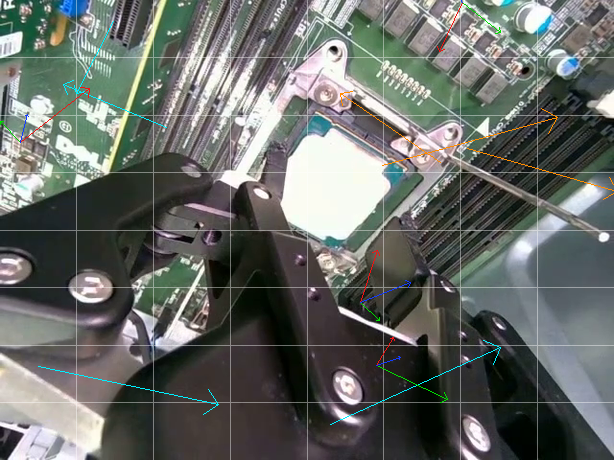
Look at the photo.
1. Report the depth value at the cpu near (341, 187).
16.2 centimetres
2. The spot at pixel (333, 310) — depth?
7.6 centimetres
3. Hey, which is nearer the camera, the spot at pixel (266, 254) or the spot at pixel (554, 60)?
the spot at pixel (266, 254)
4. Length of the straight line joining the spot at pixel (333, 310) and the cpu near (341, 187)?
9.2 centimetres
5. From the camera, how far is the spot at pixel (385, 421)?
6.7 centimetres
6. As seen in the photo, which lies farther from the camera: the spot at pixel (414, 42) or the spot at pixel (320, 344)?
the spot at pixel (414, 42)
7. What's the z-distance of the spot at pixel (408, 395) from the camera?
7.5 centimetres
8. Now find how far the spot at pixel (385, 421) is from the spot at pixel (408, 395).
1.0 centimetres
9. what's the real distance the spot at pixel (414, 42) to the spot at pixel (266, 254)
9.2 centimetres
